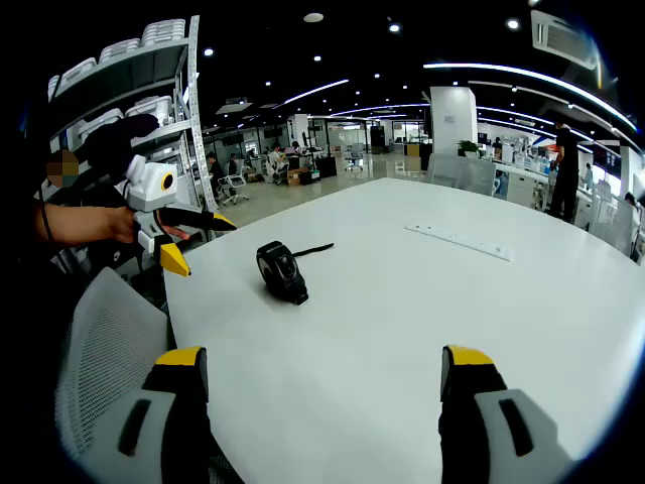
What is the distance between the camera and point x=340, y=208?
It's 0.737 m away.

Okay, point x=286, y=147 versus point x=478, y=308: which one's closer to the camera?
Point x=478, y=308 is nearer the lens.

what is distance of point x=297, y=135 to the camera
It's roughly 5.638 m from the lens.

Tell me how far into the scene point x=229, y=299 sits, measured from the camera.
I'd estimate 0.357 m.

